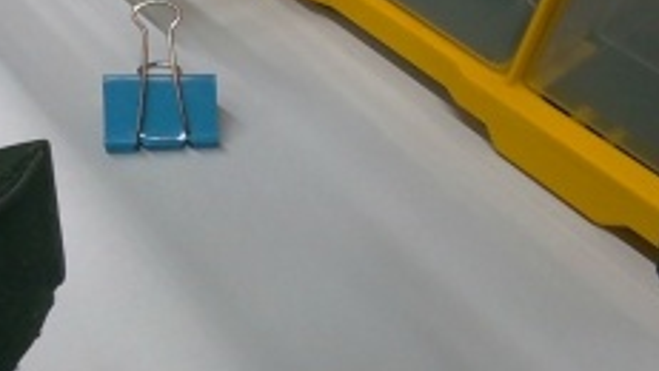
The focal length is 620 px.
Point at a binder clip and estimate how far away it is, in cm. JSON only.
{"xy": [158, 101], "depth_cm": 23.3}
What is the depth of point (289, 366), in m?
0.176
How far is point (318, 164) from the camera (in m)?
0.238
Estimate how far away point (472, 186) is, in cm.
24.1
